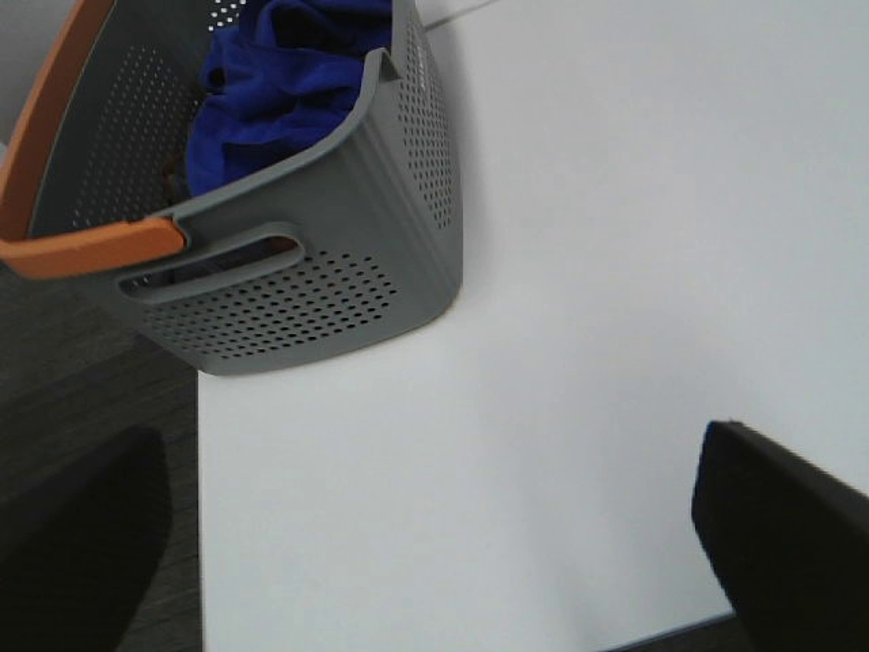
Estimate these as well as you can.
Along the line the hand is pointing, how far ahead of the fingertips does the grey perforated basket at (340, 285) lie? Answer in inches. Looking down the gripper's axis, the fingertips are behind the grey perforated basket at (340, 285) by 12.0 in.
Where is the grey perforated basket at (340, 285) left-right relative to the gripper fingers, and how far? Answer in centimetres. In the left-right direction, the grey perforated basket at (340, 285) is displaced from the claw by 5.5 cm to the left.
